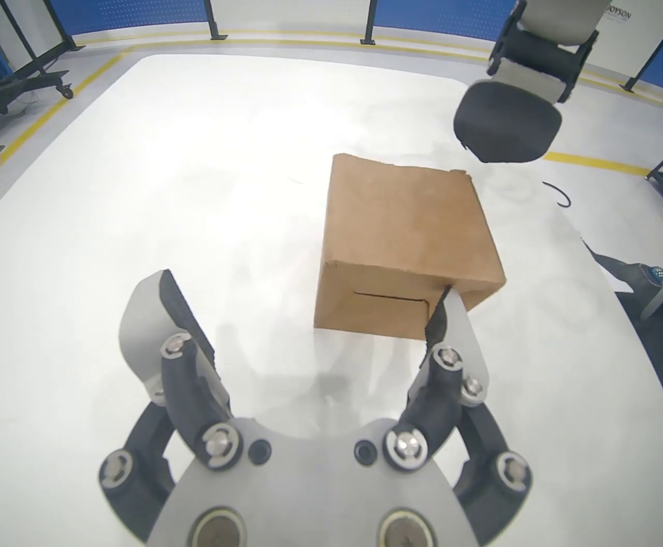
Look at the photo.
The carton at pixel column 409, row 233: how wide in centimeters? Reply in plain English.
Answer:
Around 8.0 cm across.
